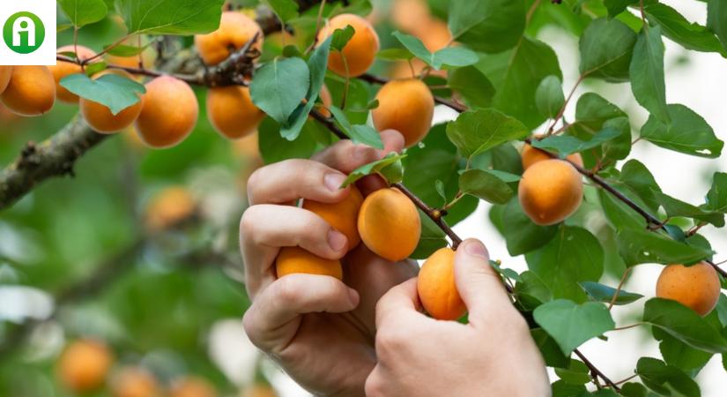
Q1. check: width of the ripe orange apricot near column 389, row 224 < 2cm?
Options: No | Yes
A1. No

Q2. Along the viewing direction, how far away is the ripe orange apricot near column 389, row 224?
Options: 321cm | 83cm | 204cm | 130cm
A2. 83cm

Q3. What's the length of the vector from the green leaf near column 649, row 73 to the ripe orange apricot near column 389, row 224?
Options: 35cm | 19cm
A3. 19cm

